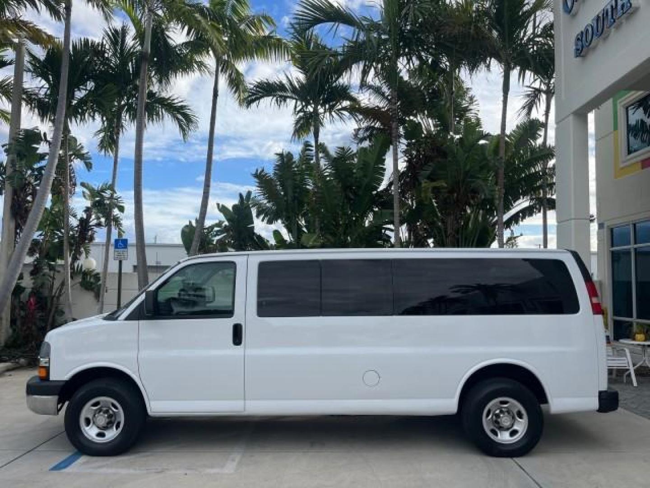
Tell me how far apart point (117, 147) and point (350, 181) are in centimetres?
662

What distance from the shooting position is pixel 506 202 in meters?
14.4

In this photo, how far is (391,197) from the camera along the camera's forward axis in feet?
49.8

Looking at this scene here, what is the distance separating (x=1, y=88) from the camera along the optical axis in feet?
48.4

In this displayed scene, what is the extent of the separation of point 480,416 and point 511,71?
8.55 meters

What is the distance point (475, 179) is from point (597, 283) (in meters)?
4.39

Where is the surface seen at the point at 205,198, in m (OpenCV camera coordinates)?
(-3.08, -1.17, 15.79)

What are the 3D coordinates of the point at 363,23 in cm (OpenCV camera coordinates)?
(76, -438, 1217)

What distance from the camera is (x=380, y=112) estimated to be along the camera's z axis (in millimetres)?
13461

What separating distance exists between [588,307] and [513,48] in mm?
7347

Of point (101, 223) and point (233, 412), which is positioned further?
point (101, 223)

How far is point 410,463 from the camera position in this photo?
19.8 feet

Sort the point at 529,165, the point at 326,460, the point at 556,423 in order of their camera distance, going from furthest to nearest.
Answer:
the point at 529,165 > the point at 556,423 > the point at 326,460

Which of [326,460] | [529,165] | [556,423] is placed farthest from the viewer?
[529,165]

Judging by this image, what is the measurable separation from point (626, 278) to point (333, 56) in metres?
8.14

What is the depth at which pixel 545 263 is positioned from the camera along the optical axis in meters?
6.44

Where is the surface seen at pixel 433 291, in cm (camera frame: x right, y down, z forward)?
(113, 49, 641)

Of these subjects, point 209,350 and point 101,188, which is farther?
point 101,188

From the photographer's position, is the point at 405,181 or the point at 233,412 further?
the point at 405,181

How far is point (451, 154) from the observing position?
1332 cm

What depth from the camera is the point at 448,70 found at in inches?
547

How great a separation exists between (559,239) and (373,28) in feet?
18.0

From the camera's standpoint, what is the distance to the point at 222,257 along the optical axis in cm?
657
